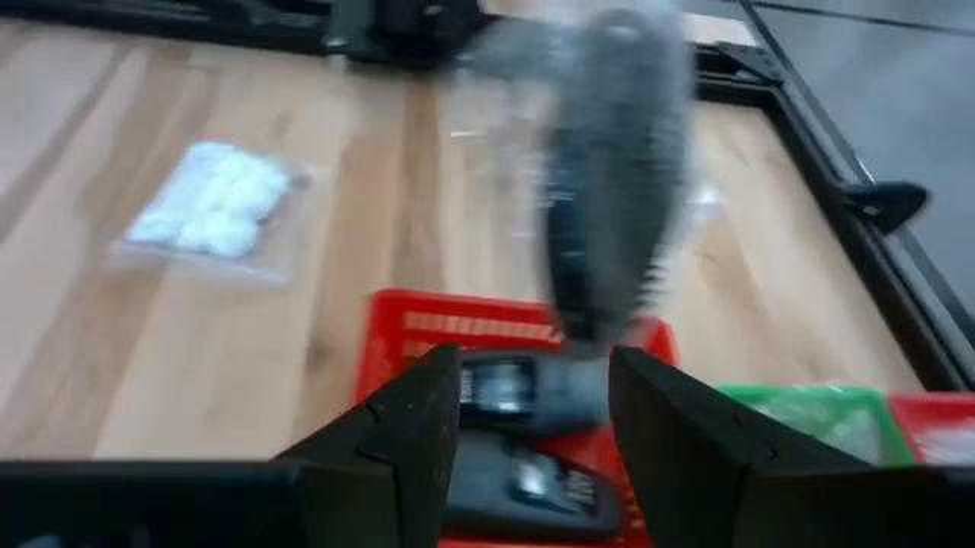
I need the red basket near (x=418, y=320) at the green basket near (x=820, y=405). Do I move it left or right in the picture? right
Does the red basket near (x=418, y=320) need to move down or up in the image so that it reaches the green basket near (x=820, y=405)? down
